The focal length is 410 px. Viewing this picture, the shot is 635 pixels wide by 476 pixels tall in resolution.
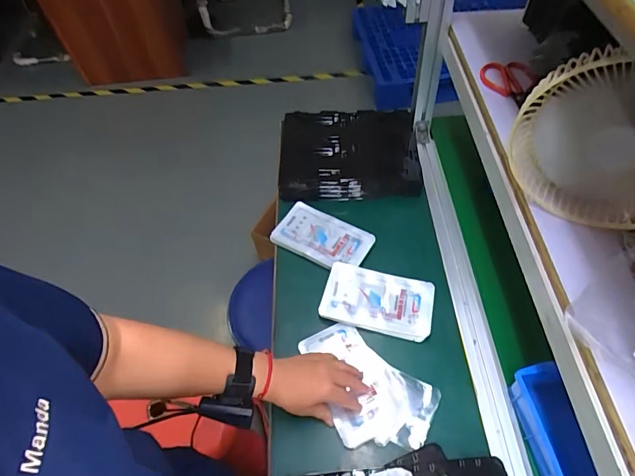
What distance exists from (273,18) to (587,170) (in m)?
2.387

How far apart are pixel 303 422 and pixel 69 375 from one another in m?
0.386

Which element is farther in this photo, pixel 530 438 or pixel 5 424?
pixel 530 438

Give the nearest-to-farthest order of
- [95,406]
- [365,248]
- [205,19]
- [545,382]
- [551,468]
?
[95,406]
[551,468]
[545,382]
[365,248]
[205,19]

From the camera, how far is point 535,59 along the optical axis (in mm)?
570

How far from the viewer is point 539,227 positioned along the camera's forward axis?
492mm

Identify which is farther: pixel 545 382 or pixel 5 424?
pixel 545 382

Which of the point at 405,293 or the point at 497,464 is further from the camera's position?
the point at 405,293

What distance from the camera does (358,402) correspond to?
58.7 cm

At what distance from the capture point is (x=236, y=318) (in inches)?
46.32

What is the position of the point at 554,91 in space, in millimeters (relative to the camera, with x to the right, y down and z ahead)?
(239, -148, 414)

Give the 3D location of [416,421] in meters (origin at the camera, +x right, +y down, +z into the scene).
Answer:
(0.137, 0.255, 0.570)

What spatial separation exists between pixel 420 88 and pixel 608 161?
47.9cm

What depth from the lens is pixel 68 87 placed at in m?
2.291

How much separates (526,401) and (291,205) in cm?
50.4

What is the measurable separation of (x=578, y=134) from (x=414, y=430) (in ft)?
1.370

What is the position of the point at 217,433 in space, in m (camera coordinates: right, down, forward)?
(-0.204, 0.403, 0.854)

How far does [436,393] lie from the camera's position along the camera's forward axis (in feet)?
1.924

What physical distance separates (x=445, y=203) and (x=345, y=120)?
27.5cm

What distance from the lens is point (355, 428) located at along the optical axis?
0.572 metres

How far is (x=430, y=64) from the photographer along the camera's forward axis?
77.9cm

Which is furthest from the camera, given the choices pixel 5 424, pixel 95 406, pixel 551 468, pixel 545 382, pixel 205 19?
pixel 205 19

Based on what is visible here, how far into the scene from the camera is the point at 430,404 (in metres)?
0.583
